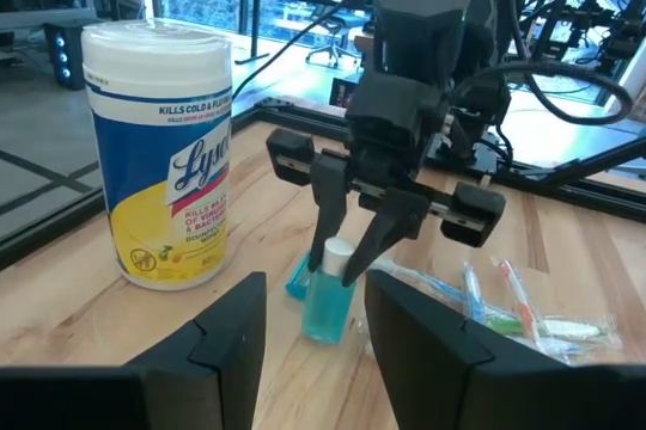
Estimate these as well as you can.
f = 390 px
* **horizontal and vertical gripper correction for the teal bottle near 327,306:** Right 0.022 m / down 0.110 m
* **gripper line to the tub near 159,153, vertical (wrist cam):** Up 0.004 m
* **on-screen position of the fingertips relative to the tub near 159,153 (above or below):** Below
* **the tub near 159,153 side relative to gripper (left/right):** Left
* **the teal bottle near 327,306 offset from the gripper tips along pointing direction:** 0.161 m
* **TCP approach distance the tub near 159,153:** 0.181 m
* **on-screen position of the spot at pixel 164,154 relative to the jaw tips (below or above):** Above
